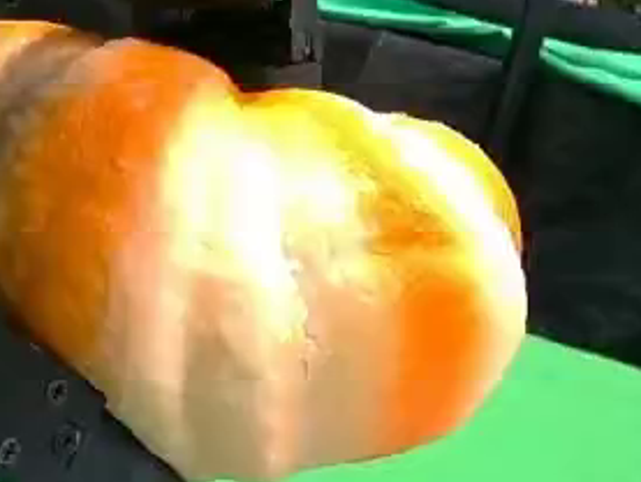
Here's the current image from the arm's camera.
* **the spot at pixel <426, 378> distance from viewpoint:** 116 mm
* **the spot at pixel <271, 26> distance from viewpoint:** 139 mm
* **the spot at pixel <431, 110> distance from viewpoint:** 795 mm
